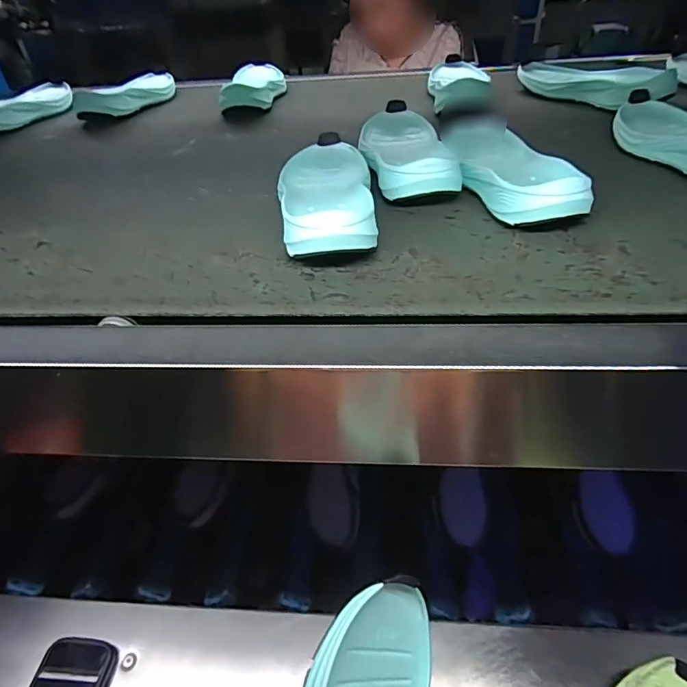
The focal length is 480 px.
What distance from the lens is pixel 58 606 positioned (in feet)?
2.041

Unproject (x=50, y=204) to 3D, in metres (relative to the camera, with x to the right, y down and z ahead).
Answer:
(-0.326, -0.154, 0.531)

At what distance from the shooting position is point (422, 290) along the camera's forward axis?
0.345 metres

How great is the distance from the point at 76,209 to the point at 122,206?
6.0cm

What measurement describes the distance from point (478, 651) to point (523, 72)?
0.801 metres

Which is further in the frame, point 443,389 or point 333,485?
point 333,485

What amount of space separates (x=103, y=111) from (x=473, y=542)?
850mm

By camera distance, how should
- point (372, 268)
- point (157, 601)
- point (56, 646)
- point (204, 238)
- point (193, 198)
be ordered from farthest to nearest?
1. point (157, 601)
2. point (56, 646)
3. point (193, 198)
4. point (204, 238)
5. point (372, 268)

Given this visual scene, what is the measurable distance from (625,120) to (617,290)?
33.5 cm

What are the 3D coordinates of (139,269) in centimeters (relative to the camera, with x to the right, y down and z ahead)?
(-16.6, -6.0, 38.9)

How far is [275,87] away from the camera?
2.539ft

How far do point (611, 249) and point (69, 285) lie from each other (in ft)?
1.413

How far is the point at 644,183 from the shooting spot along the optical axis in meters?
0.462

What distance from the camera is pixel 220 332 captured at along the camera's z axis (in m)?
0.323

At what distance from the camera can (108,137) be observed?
71.6cm

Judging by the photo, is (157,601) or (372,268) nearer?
(372,268)

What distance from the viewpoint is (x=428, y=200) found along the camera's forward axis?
46.5 cm

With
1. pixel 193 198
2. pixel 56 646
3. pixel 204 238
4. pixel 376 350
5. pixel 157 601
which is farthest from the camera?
pixel 157 601

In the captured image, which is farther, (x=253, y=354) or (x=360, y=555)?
(x=360, y=555)

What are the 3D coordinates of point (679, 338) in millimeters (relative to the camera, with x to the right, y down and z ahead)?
(199, -3, 283)

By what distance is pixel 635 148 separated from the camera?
50.9 centimetres

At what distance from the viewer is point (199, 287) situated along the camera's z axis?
1.199ft

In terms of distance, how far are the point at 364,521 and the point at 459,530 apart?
0.449ft
